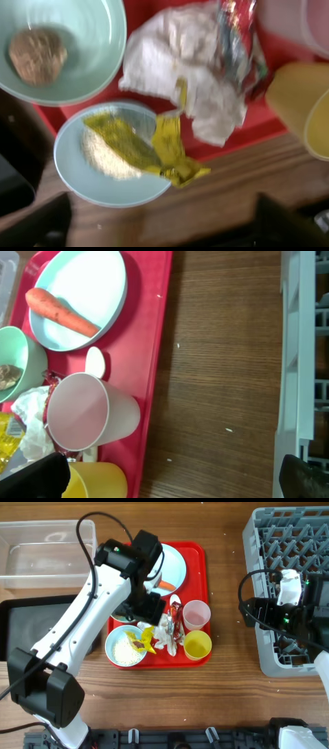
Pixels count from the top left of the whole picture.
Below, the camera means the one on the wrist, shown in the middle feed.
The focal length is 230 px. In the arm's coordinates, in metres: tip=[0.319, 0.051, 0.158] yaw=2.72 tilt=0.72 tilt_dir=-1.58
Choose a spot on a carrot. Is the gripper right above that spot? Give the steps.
Carrot: pixel (58, 312)
Going straight down, the gripper lands at: (224, 445)
Gap right in the image: about -0.228 m
Gap up in the image: about 0.184 m
Image right, in the arm's axes = (cos(yaw), sin(yaw)) = (cos(2.72), sin(2.72)) = (-0.912, 0.409)
Image up, in the arm's axes = (-sin(yaw), cos(yaw)) = (-0.409, -0.912)
Move = gap right * image right + gap up * image up = -0.228 * (-0.912, 0.409) + 0.184 * (-0.409, -0.912) = (0.133, -0.261) m
New position = tip + move = (0.319, 0.051) + (0.133, -0.261) = (0.452, -0.210) m
Length of the move = sqrt(0.133^2 + (-0.261)^2) = 0.293 m
Lined up (within 0.02 m)? 0.293 >= 0.02, so no
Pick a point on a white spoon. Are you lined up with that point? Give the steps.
White spoon: pixel (94, 362)
Going straight down, the gripper lands at: (224, 445)
Gap right in the image: about -0.173 m
Gap up in the image: about 0.108 m
Image right, in the arm's axes = (cos(yaw), sin(yaw)) = (cos(2.72), sin(2.72)) = (-0.912, 0.409)
Image up, in the arm's axes = (-sin(yaw), cos(yaw)) = (-0.409, -0.912)
Move = gap right * image right + gap up * image up = -0.173 * (-0.912, 0.409) + 0.108 * (-0.409, -0.912) = (0.114, -0.169) m
New position = tip + move = (0.319, 0.051) + (0.114, -0.169) = (0.433, -0.118) m
Length of the move = sqrt(0.114^2 + (-0.169)^2) = 0.204 m
Lined up (within 0.02 m)? 0.204 >= 0.02, so no
